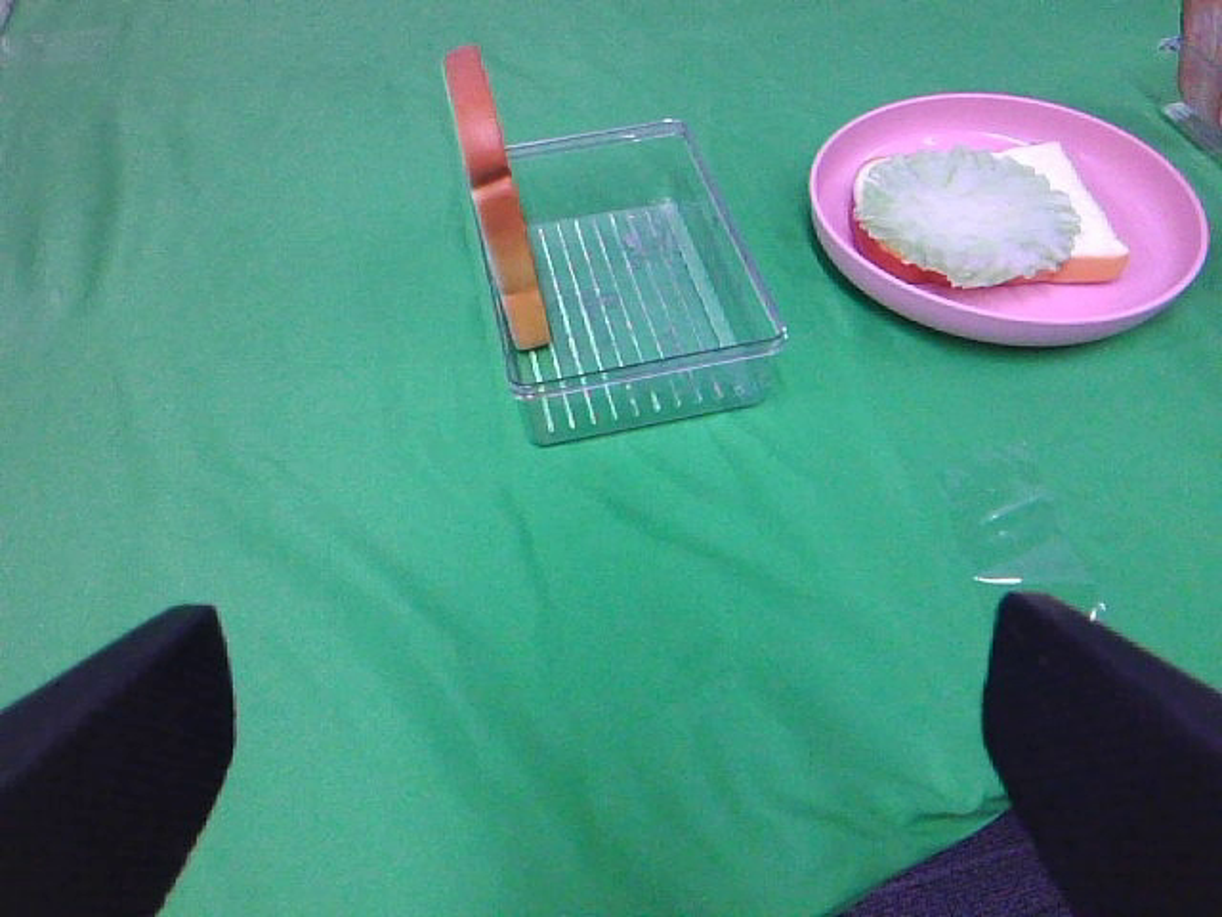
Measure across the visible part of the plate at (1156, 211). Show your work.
True span ≈ 21.1 cm
Edge pixels: (812, 219), (1205, 219)
Apparent span = 1205 - 812 = 393 px
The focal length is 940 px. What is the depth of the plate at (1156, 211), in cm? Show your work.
Distance from the camera = focal length · true span / apparent span = 940 · 21.1 / 393 = 50.5 cm
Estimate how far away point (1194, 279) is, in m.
0.481
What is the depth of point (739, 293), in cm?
49.0
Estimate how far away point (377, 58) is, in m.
0.709
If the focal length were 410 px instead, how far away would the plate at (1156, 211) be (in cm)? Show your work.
Distance from the camera = focal length · true span / apparent span = 410 · 21.1 / 393 = 22.0 cm
